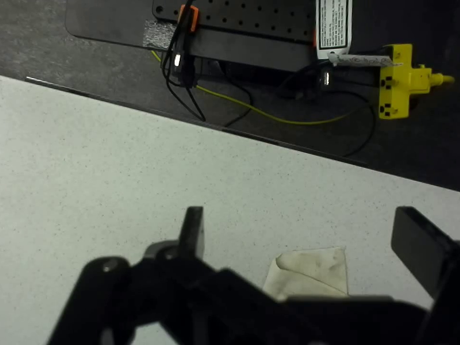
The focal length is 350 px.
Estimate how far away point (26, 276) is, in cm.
58.2
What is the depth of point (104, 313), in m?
0.09
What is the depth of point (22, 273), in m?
0.58
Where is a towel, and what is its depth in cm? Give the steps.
Location: (314, 270)
Edge pixels: (267, 275), (346, 271)
Size in pixels = √((346 - 267)² + (275 - 271)²) = 79 px
Actual size ≈ 12.2 cm
Distance = focal length × actual size / size in pixels = 350 × 12.2 / 79 = 54.1 cm
